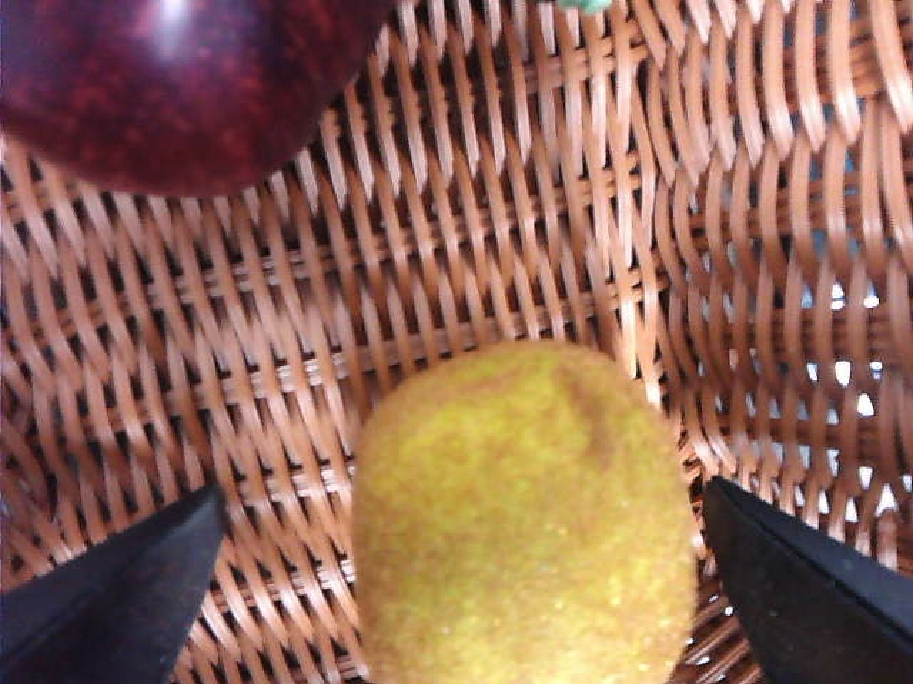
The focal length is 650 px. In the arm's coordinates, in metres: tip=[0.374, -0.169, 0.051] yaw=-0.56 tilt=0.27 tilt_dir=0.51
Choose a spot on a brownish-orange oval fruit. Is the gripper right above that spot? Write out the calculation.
Brownish-orange oval fruit: at (524, 517)
Going straight down, the gripper lands at: (472, 497)
Error right in the picture ≈ 0.004 m
Error up in the picture ≈ 0.008 m, after correcting for the viewing angle (in raw pixels, the point is below the landing spot)
Picture right, in the arm's axes = (cos(yaw), sin(yaw)) = (cos(-0.56), sin(-0.56)) = (0.847, -0.531)
Picture up, in the arm's axes = (-sin(yaw), cos(yaw)) = (0.531, 0.847)
Move = error right × picture right + error up × picture up = 0.004 × (0.847, -0.531) + 0.008 × (0.531, 0.847) = (0.008, 0.005) m
Goal = tip + move = (0.374, -0.169) + (0.008, 0.005) = (0.382, -0.164) m
Distance to move = √(0.008² + 0.005²) = 0.009 m
Lined up (within 0.02 m)? 0.009 < 0.02, so yes
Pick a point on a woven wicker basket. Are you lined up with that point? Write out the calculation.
Woven wicker basket: at (571, 230)
Going straight down, the gripper lands at: (472, 497)
Error right in the picture ≈ 0.023 m
Error up in the picture ≈ 0.051 m
Picture right, in the arm's axes = (cos(yaw), sin(yaw)) = (cos(-0.56), sin(-0.56)) = (0.847, -0.531)
Picture up, in the arm's axes = (-sin(yaw), cos(yaw)) = (0.531, 0.847)
Move = error right × picture right + error up × picture up = 0.023 × (0.847, -0.531) + 0.051 × (0.531, 0.847) = (0.047, 0.031) m
Goal = tip + move = (0.374, -0.169) + (0.047, 0.031) = (0.421, -0.138) m
Distance to move = √(0.047² + 0.031²) = 0.056 m
Lined up (within 0.02 m)? 0.056 ≥ 0.02, so no
